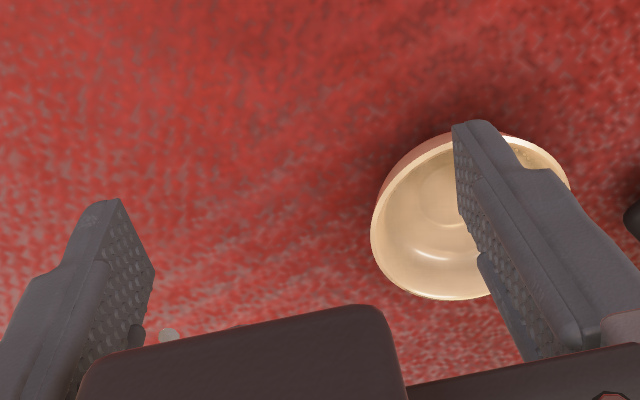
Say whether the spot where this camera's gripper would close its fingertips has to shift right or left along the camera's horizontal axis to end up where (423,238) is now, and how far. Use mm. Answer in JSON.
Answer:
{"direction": "right", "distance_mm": 59}

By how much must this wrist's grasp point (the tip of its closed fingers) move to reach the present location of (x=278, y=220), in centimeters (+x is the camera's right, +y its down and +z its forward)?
(-1.4, 0.9, 12.1)

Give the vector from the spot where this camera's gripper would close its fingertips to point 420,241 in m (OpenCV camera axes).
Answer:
(0.057, 0.020, 0.121)

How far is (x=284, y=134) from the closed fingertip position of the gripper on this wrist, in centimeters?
10.1

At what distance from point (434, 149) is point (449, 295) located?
82 mm

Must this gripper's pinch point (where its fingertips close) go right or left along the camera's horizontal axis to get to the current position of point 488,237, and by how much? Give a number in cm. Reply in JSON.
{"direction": "right", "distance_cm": 4.7}

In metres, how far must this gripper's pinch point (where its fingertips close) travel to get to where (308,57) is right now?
0.098

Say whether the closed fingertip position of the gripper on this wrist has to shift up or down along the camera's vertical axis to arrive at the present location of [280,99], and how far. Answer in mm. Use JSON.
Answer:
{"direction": "up", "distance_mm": 45}

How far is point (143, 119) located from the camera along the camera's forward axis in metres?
0.244

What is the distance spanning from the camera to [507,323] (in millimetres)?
121

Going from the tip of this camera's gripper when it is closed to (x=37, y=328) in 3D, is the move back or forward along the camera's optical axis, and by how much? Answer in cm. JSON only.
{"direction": "back", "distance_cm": 4.6}

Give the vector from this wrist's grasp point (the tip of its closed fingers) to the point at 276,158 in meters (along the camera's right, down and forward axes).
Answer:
(-0.013, -0.020, 0.102)

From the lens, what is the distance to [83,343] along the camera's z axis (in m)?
0.112

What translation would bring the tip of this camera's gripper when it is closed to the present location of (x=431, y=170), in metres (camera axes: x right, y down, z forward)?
(0.059, -0.014, 0.103)

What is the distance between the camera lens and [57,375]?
0.102 meters

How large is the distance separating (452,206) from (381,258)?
4.8cm

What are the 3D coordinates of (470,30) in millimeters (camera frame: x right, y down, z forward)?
(63, -71, 234)

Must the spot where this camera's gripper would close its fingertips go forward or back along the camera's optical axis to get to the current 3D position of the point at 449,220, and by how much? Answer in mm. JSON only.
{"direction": "forward", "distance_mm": 121}

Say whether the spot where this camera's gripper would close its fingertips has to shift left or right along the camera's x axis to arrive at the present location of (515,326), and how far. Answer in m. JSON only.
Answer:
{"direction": "right", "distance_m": 0.048}
